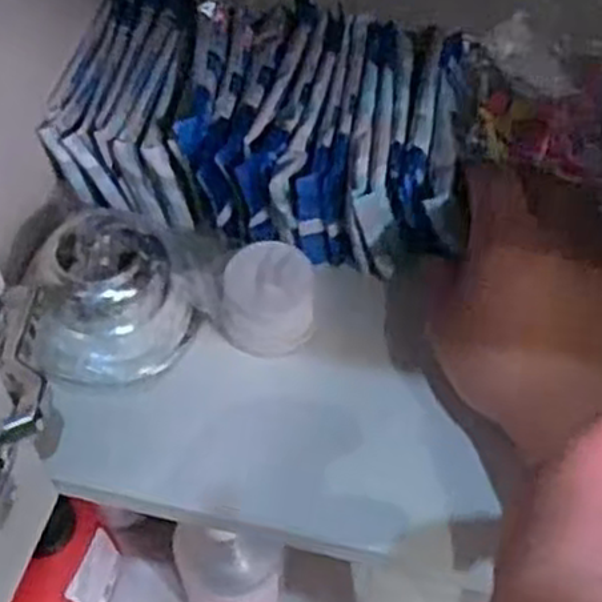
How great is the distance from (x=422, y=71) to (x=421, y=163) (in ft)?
0.23

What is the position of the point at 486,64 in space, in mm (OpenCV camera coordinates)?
(108, -138, 570)

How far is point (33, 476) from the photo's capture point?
1.464 feet

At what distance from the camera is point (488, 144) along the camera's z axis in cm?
54.6

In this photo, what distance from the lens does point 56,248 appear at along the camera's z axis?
1.615 feet

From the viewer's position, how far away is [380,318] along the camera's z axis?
1.730 feet

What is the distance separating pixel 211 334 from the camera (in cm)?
52.2

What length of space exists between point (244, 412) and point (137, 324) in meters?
0.07

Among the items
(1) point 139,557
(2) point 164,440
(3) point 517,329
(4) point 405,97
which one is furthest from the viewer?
(1) point 139,557

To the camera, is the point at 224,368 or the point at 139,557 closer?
the point at 224,368

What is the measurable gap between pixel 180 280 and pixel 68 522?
0.24 meters

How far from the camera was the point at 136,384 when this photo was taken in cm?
50.3

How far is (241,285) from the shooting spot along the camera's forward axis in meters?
0.49

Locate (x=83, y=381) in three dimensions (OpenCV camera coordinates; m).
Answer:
(-0.112, 0.042, 0.498)

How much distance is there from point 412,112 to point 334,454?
18.9cm

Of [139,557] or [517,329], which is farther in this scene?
[139,557]

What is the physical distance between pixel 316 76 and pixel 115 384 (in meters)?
0.20

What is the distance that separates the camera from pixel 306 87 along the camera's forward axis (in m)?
0.53

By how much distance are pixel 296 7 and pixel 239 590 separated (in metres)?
0.39

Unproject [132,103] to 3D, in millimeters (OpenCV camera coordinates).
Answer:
(-93, -109, 531)

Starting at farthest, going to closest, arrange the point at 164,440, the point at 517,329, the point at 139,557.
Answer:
1. the point at 139,557
2. the point at 164,440
3. the point at 517,329

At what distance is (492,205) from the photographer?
0.47 meters

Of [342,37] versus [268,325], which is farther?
[342,37]
